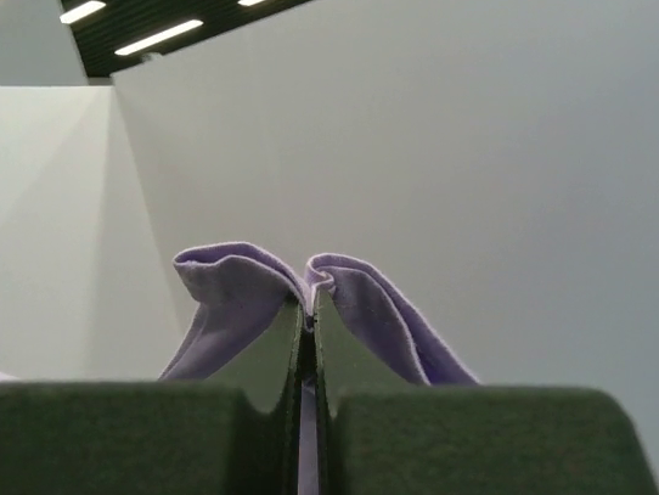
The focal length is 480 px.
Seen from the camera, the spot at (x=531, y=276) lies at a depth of 30 inches.
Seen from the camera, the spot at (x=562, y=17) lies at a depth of 26 inches.
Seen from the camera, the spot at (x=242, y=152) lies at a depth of 37 inches.
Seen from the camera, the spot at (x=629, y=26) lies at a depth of 25 inches.
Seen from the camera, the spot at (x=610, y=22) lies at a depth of 25 inches.
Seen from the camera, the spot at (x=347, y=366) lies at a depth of 3 inches.
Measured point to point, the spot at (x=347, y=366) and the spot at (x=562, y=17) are 29 inches apart.
